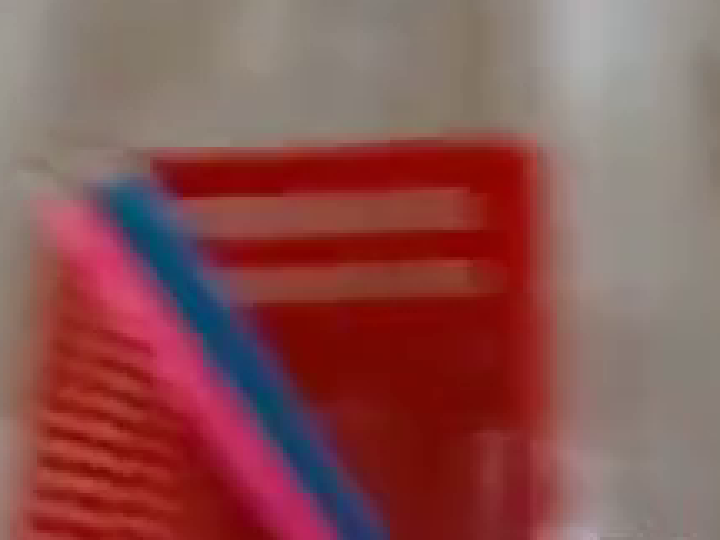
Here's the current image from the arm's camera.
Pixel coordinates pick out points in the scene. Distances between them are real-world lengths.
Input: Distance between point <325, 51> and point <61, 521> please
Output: 17.5 cm.
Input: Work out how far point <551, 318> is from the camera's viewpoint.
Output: 29.5 cm.
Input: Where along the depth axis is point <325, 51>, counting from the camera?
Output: 35.9 cm.
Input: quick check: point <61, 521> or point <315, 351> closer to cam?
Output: Point <61, 521>.
